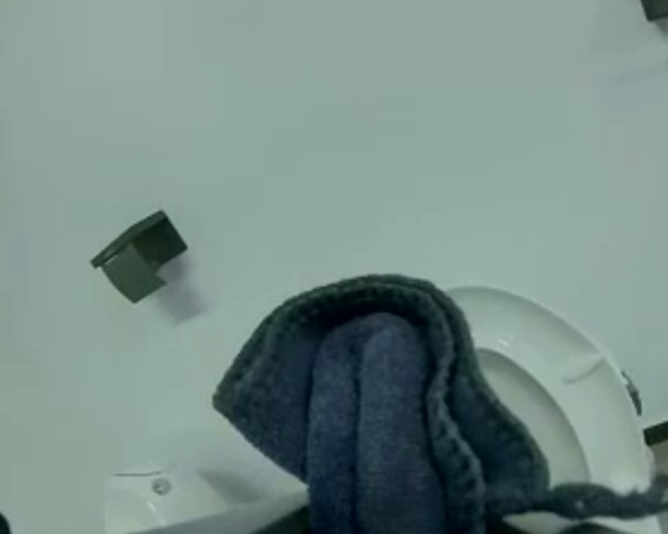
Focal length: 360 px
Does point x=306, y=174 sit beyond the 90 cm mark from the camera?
nope
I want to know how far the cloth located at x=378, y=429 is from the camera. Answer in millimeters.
78 mm
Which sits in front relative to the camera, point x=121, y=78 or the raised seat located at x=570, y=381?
the raised seat located at x=570, y=381
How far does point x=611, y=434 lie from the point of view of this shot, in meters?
0.34 m
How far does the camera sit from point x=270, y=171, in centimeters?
69 cm
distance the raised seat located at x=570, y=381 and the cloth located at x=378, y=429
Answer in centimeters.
37 cm
